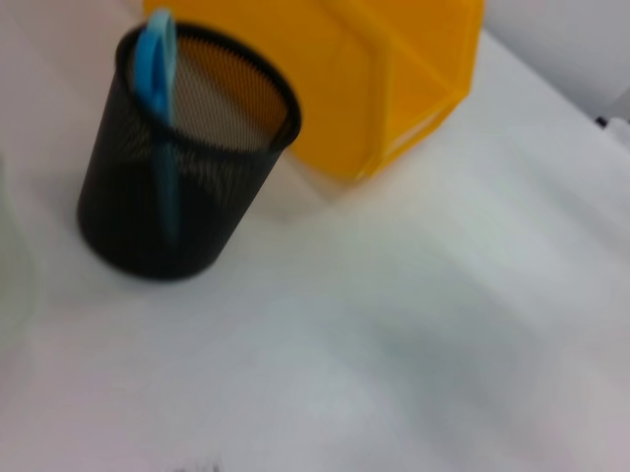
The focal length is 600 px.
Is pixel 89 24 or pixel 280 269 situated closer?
pixel 280 269

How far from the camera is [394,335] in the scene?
1.169 feet

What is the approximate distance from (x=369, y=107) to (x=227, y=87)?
0.304 ft

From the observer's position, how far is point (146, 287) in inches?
11.85

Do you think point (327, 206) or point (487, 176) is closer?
point (327, 206)

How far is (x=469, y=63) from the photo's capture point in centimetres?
44.0

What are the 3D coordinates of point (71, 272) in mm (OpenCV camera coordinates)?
(-113, 16, 288)

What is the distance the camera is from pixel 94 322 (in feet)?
0.914

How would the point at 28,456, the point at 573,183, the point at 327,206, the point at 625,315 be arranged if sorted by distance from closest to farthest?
1. the point at 28,456
2. the point at 327,206
3. the point at 625,315
4. the point at 573,183

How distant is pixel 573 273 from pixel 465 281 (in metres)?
0.122

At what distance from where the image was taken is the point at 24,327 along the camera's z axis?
0.262m

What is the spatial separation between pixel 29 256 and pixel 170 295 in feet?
0.222

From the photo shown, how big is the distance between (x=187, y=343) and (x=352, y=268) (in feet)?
0.405

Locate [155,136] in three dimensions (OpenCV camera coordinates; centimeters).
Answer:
(-6.0, -4.0, 23.5)

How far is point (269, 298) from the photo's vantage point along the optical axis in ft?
1.086

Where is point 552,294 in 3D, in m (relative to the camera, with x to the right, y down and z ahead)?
(0.182, 0.042, 0.451)

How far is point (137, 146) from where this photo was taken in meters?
0.244

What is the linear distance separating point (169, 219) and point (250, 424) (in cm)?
10.3

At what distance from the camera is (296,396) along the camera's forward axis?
0.991 ft

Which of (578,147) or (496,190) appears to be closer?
(496,190)

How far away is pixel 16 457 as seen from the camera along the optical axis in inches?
9.11

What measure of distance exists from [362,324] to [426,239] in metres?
0.104

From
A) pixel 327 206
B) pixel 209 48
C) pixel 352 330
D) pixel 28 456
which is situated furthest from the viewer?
pixel 327 206
